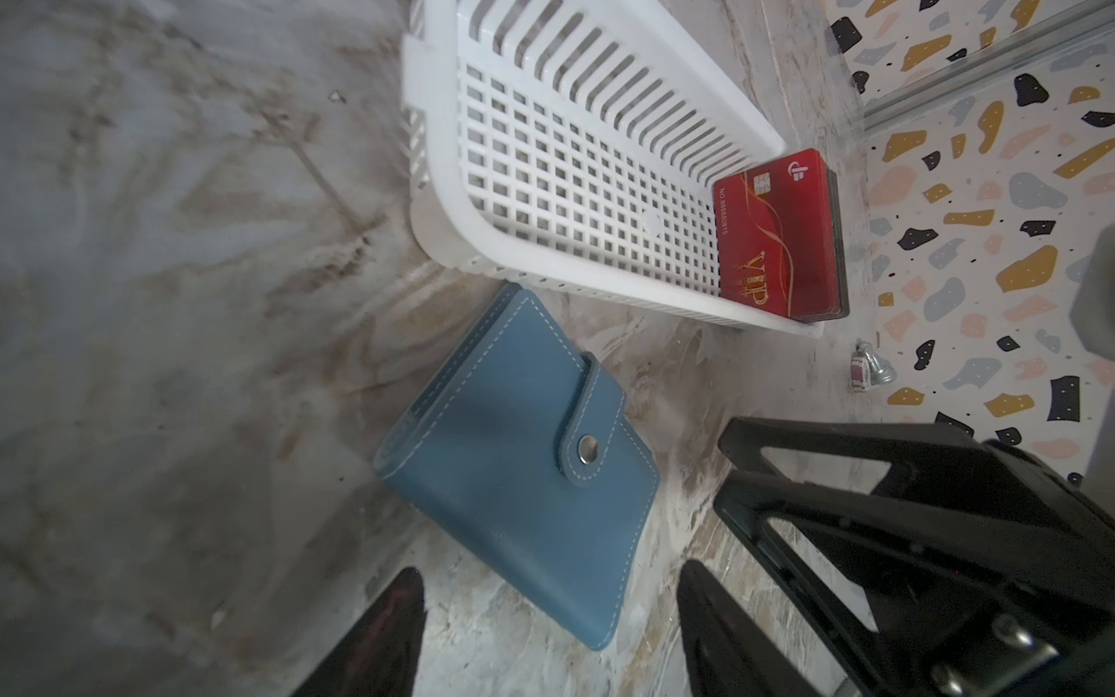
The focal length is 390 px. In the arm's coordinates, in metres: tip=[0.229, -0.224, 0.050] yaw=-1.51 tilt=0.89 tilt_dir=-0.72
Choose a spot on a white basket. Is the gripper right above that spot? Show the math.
White basket: at (578, 119)
Going straight down, the gripper lands at: (487, 563)
Gap right in the picture ~ 0.049 m
Gap up in the picture ~ 0.160 m
Picture right, in the arm's axes = (cos(yaw), sin(yaw)) = (cos(-1.51), sin(-1.51)) = (0.061, -0.998)
Picture up, in the arm's axes = (-sin(yaw), cos(yaw)) = (0.998, 0.061)
Move = gap right * picture right + gap up * picture up = 0.049 * (0.061, -0.998) + 0.160 * (0.998, 0.061) = (0.163, -0.039) m
Goal = tip + move = (0.229, -0.224) + (0.163, -0.039) = (0.392, -0.263) m
Length of the move = sqrt(0.163**2 + (-0.039)**2) = 0.168 m
Lined up (within 0.02 m)? 0.168 >= 0.02, so no
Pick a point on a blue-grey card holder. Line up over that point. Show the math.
Blue-grey card holder: at (489, 456)
Going straight down, the gripper lands at: (487, 563)
Gap right in the picture ~ -0.001 m
Gap up in the picture ~ 0.028 m
Picture right, in the arm's axes = (cos(yaw), sin(yaw)) = (cos(-1.51), sin(-1.51)) = (0.061, -0.998)
Picture up, in the arm's axes = (-sin(yaw), cos(yaw)) = (0.998, 0.061)
Move = gap right * picture right + gap up * picture up = -0.001 * (0.061, -0.998) + 0.028 * (0.998, 0.061) = (0.028, 0.003) m
Goal = tip + move = (0.229, -0.224) + (0.028, 0.003) = (0.257, -0.221) m
Length of the move = sqrt(0.028**2 + 0.003**2) = 0.028 m
Lined up already (within 0.02 m)? 0.028 >= 0.02, so no
